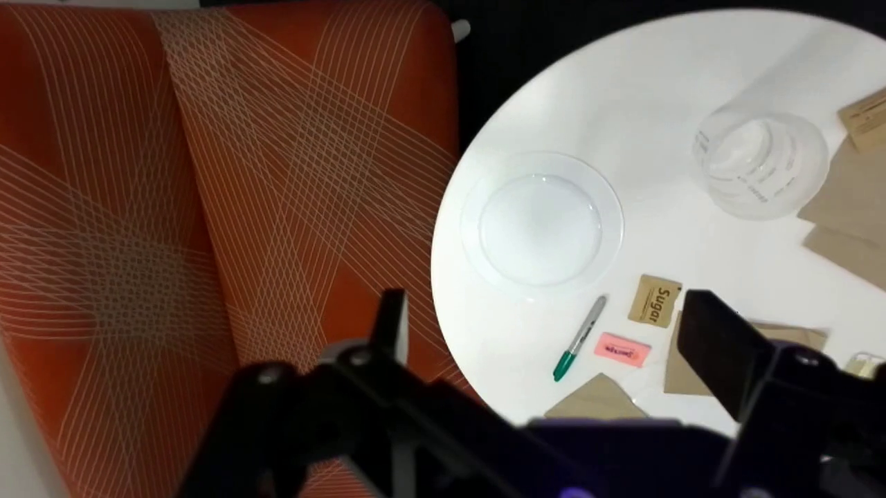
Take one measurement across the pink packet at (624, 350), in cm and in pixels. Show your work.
Physical span: about 6.3 cm
Edges: (597, 342), (646, 357)
Span in the image = sqrt((646 - 597)^2 + (357 - 342)^2) = 51 px
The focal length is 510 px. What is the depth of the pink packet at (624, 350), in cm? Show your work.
Distance = focal length * physical span / span in the image = 510 * 6.3 / 51 = 63.0 cm
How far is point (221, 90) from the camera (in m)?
0.874
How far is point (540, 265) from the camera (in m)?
0.612
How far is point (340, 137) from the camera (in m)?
0.870
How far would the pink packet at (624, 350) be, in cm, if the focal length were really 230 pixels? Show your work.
Distance = focal length * physical span / span in the image = 230 * 6.3 / 51 = 28.4 cm
